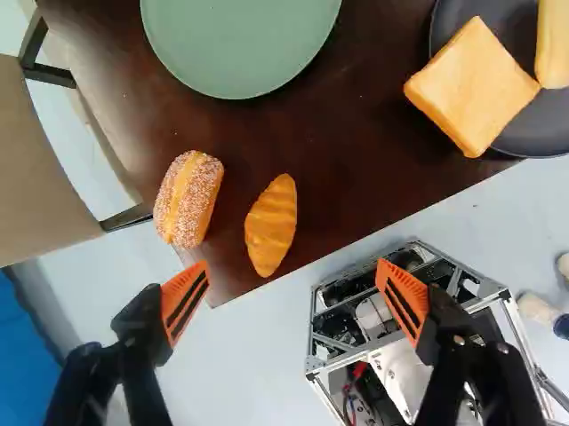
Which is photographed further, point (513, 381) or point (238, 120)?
point (238, 120)

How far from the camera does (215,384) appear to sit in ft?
4.27

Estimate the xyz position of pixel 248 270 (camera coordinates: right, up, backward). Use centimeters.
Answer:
(-6.7, -7.4, -32.3)

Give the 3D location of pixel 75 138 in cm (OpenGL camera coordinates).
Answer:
(-116.2, 44.6, -110.0)

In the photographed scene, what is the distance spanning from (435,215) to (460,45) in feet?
2.95

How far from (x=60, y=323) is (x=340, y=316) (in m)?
1.88

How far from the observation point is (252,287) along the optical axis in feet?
1.07

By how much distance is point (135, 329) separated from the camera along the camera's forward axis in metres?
0.11

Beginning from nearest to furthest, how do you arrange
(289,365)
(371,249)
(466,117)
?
(466,117), (371,249), (289,365)

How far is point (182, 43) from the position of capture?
266mm

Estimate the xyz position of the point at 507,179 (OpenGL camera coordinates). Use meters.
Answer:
(0.928, 0.182, -0.902)

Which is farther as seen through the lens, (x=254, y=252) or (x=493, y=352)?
(x=254, y=252)

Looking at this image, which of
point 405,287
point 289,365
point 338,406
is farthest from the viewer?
point 289,365

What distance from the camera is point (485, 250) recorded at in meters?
0.96

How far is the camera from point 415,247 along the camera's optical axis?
0.91 metres

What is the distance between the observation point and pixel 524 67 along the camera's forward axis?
0.762 ft

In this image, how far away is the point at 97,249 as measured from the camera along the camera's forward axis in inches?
48.37

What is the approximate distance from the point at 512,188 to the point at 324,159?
110.9cm

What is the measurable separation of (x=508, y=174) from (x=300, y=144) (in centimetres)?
111.4

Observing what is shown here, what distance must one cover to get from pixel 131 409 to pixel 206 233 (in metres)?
0.26

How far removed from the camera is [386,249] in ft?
3.34

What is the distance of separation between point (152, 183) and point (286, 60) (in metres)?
0.25
